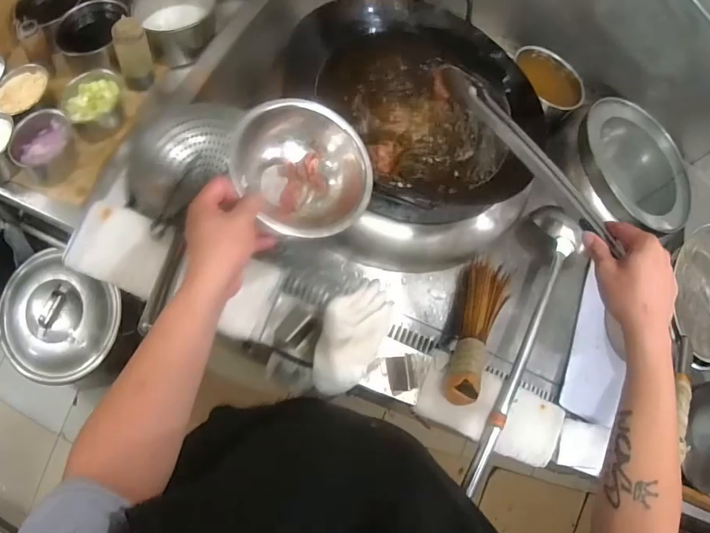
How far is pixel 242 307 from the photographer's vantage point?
26.71 inches

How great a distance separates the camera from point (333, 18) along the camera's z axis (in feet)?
2.496

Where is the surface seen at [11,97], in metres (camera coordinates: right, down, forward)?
(-0.616, -0.330, 0.685)

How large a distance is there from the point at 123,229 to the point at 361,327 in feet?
1.265

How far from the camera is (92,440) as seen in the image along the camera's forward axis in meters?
0.347

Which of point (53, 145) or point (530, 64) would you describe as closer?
point (53, 145)

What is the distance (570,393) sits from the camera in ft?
2.744

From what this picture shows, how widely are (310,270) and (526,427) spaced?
450 millimetres

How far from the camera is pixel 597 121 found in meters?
0.874

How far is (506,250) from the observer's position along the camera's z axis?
2.869 ft

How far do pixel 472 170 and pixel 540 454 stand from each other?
18.97 inches

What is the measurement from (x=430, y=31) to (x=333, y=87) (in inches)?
9.06

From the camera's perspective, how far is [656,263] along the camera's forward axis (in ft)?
1.331

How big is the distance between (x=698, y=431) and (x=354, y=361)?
2.627 ft

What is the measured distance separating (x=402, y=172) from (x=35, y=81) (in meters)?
0.682

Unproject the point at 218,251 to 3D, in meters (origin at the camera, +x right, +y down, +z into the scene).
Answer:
(-0.128, -0.015, 0.443)

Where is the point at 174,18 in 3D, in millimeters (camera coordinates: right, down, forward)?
(-353, -516, 848)

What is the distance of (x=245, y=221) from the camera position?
18.41 inches

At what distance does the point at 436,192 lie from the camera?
0.726m
